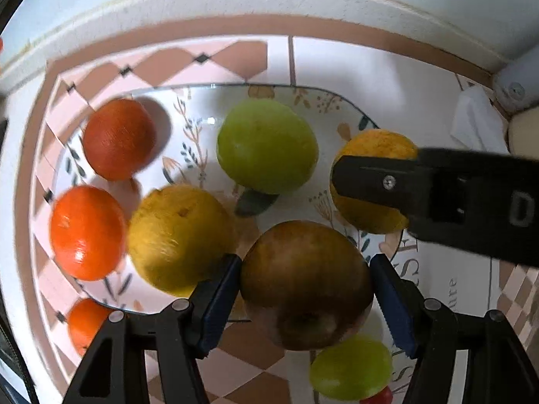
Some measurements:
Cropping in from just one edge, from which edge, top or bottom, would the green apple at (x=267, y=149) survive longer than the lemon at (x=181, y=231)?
Bottom.

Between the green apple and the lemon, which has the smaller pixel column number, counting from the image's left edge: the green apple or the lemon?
The lemon.

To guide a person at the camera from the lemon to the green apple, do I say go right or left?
Right.

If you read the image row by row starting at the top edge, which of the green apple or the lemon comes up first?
The green apple.

